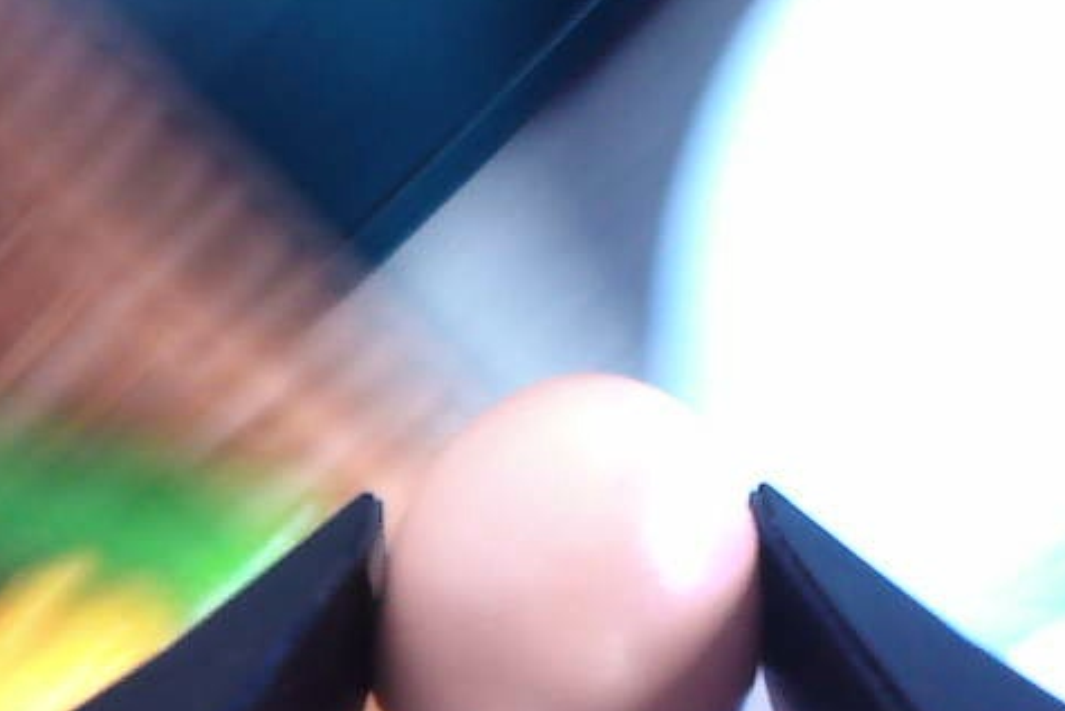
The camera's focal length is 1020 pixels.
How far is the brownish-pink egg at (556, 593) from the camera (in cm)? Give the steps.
True size ~ 3.7 cm
Opposite edges: (386, 593), (754, 593)
Size in pixels = 754 - 386 = 368 px
Distance = focal length * true size / size in pixels = 1020 * 3.7 / 368 = 10.3 cm
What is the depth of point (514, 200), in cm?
29.1
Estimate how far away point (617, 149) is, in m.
0.300
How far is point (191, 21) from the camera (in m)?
0.268
